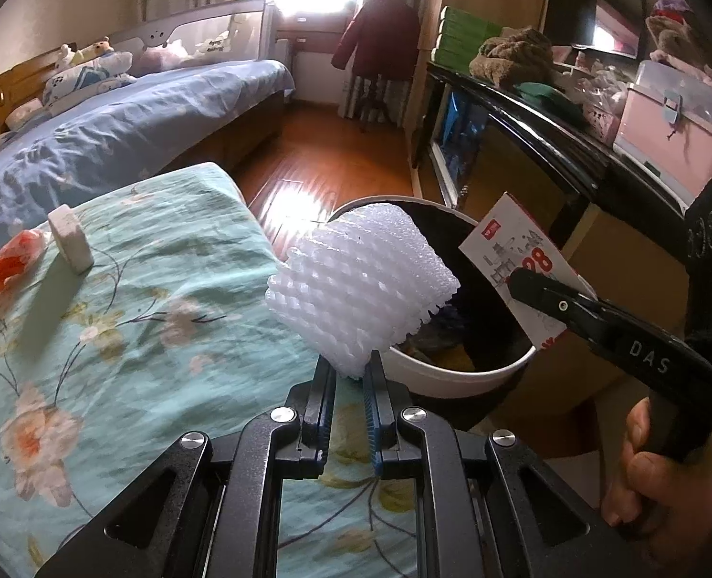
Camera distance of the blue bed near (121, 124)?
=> 0.45 m
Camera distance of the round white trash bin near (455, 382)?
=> 0.16 m
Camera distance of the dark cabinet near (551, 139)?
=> 0.28 m
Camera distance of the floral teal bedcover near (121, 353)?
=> 0.16 m
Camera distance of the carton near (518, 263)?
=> 0.15 m
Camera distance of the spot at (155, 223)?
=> 0.25 m
